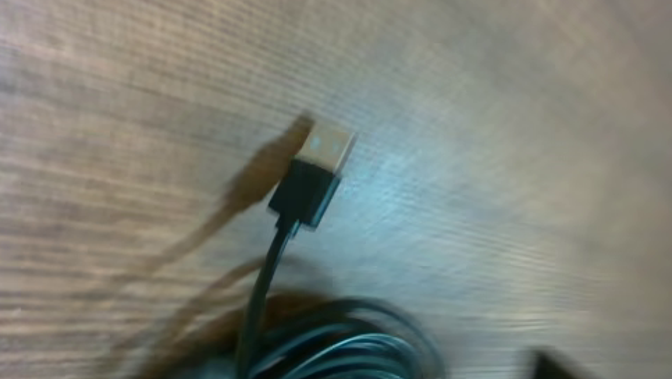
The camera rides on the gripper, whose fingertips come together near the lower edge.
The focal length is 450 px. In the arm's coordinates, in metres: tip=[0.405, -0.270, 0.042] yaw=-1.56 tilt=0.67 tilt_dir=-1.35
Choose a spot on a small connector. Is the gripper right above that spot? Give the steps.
Small connector: pixel (308, 186)
Going straight down, the gripper lands at: (275, 281)
Offset right in the picture ≈ 0.009 m
Offset up in the picture ≈ 0.029 m
Picture right, in the arm's axes = (cos(yaw), sin(yaw)) = (cos(-1.56), sin(-1.56)) = (0.011, -1.000)
Picture up, in the arm's axes = (-sin(yaw), cos(yaw)) = (1.000, 0.011)
Move = offset right × picture right + offset up × picture up = 0.009 × (0.011, -1.000) + 0.029 × (1.000, 0.011) = (0.029, -0.009) m
Goal = tip + move = (0.405, -0.270) + (0.029, -0.009) = (0.434, -0.279) m
Distance to move = √(0.029² + (-0.009)²) = 0.030 m
Lined up (within 0.02 m)? 0.030 ≥ 0.02, so no
